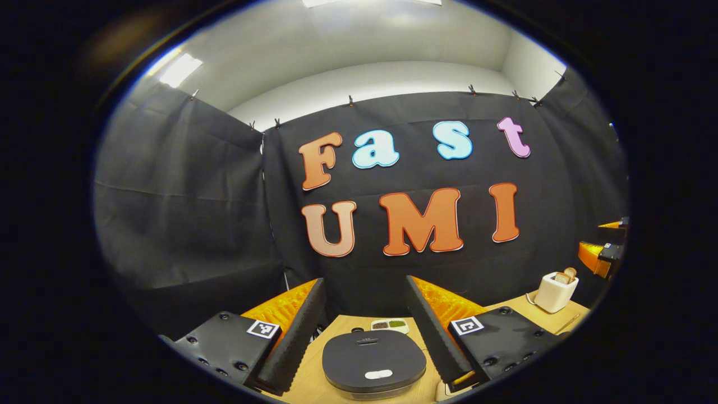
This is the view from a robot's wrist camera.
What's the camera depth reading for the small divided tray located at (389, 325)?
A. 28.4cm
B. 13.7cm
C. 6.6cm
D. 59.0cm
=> D. 59.0cm
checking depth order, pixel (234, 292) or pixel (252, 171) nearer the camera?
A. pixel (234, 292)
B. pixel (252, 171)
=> A. pixel (234, 292)
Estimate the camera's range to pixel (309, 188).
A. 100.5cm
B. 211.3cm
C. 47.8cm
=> A. 100.5cm
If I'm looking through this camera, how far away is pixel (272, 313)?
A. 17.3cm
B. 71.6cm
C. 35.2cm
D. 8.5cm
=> D. 8.5cm
